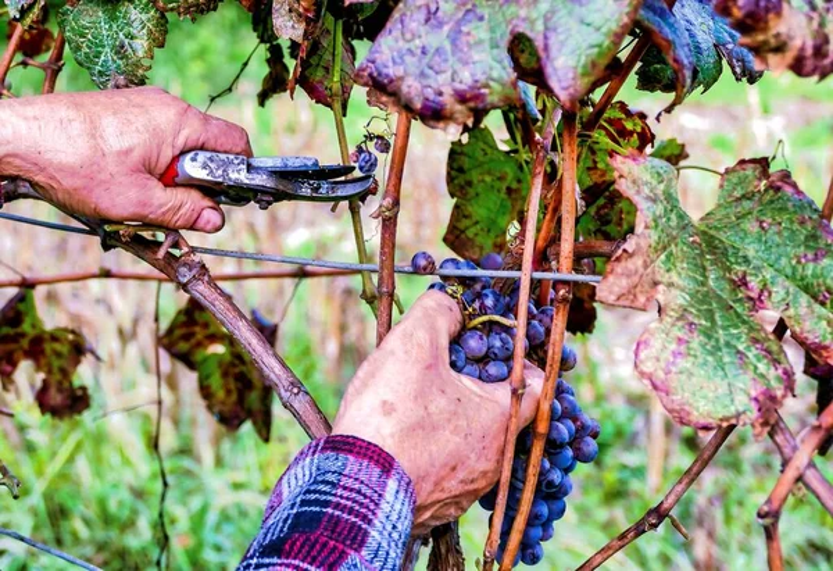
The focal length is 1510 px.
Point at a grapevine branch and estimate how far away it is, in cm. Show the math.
Pixel: (345, 160)
Edges: (328, 15), (375, 313)
Span in the image = √((375 − 328)² + (313 − 15)²) = 302 px
True span ≈ 15.1 cm
Depth = focal length × true span ÷ span in the image = 1510 × 15.1 ÷ 302 = 75.5 cm
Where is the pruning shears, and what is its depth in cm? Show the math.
Pixel: (264, 178)
Edges: (164, 172), (372, 184)
Span in the image = √((372 − 164)² + (184 − 172)²) = 208 px
True span ≈ 10.0 cm
Depth = focal length × true span ÷ span in the image = 1510 × 10.0 ÷ 208 = 72.6 cm
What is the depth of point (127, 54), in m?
0.764
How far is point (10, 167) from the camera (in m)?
0.721
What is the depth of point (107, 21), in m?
0.762
